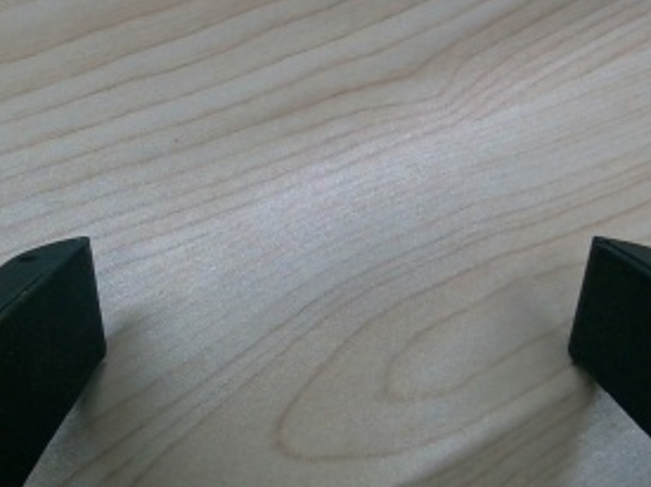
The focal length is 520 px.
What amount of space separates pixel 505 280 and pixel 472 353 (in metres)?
0.019

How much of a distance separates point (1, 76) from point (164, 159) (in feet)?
0.175

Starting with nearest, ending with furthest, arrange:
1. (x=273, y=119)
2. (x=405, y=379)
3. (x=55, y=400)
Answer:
(x=55, y=400) → (x=405, y=379) → (x=273, y=119)

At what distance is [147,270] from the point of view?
112 mm

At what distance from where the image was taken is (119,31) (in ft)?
0.462

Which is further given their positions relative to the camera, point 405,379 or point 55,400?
point 405,379

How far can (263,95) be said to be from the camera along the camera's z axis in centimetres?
13.4

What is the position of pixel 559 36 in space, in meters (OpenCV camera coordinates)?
(0.065, -0.058, 0.149)

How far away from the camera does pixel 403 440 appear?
0.326ft

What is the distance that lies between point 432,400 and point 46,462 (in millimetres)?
76

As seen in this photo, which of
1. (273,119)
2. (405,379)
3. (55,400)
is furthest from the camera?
(273,119)

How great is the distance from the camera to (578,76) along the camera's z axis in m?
0.143

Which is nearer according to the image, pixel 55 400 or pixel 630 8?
pixel 55 400

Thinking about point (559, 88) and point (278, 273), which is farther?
point (559, 88)

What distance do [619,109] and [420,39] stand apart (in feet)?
0.181

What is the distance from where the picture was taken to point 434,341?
10.9 centimetres

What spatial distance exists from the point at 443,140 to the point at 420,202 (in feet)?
0.063

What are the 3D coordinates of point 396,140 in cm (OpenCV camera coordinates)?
(1.7, -2.6, 13.0)

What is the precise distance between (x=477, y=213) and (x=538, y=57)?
0.177 ft

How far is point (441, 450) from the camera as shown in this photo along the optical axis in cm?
9.9

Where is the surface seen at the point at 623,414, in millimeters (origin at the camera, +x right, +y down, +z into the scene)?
(60, 34, 105)

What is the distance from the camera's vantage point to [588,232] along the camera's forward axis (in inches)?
4.83

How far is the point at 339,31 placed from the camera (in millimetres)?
145
